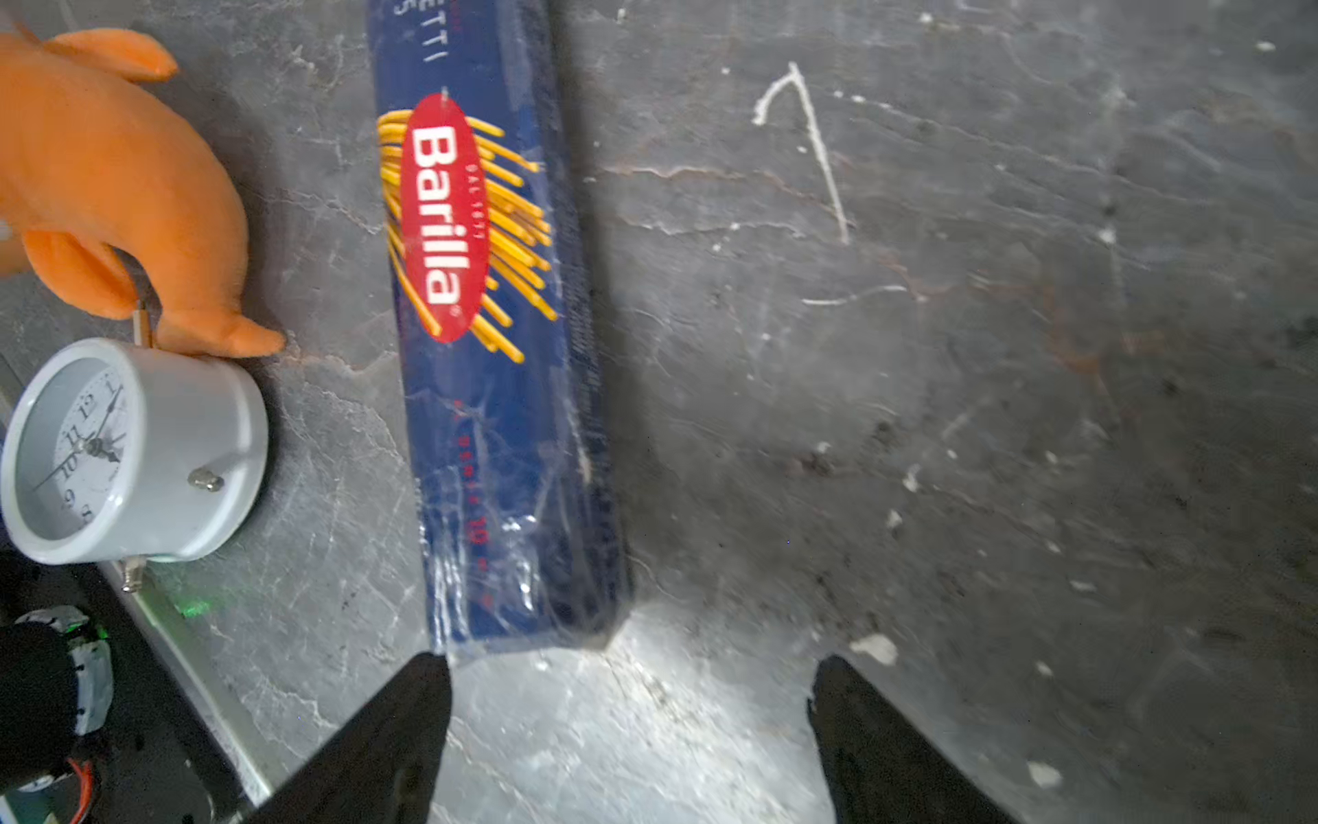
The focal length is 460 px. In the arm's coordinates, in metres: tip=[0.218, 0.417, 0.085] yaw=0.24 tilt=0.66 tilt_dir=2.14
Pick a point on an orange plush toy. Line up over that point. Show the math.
Orange plush toy: pixel (106, 179)
Going straight down, the gripper lands at: (676, 596)
Error right in the picture ≈ -0.226 m
Error up in the picture ≈ 0.154 m
Picture right, in the arm's axes = (cos(yaw), sin(yaw)) = (cos(0.24), sin(0.24)) = (0.971, 0.238)
Picture up, in the arm's axes = (-sin(yaw), cos(yaw)) = (-0.238, 0.971)
Move = error right * picture right + error up * picture up = -0.226 * (0.971, 0.238) + 0.154 * (-0.238, 0.971) = (-0.256, 0.096) m
Goal = tip + move = (0.218, 0.417) + (-0.256, 0.096) = (-0.038, 0.513) m
Length of the move = sqrt((-0.256)^2 + 0.096^2) = 0.273 m
Lined up already (within 0.02 m)? 0.273 >= 0.02, so no
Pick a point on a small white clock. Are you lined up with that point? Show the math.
Small white clock: pixel (136, 450)
Going straight down, the gripper lands at: (676, 596)
Error right in the picture ≈ -0.186 m
Error up in the picture ≈ 0.049 m
Picture right, in the arm's axes = (cos(yaw), sin(yaw)) = (cos(0.24), sin(0.24)) = (0.971, 0.238)
Picture up, in the arm's axes = (-sin(yaw), cos(yaw)) = (-0.238, 0.971)
Move = error right * picture right + error up * picture up = -0.186 * (0.971, 0.238) + 0.049 * (-0.238, 0.971) = (-0.192, 0.003) m
Goal = tip + move = (0.218, 0.417) + (-0.192, 0.003) = (0.026, 0.420) m
Length of the move = sqrt((-0.192)^2 + 0.003^2) = 0.192 m
Lined up (within 0.02 m)? 0.192 >= 0.02, so no
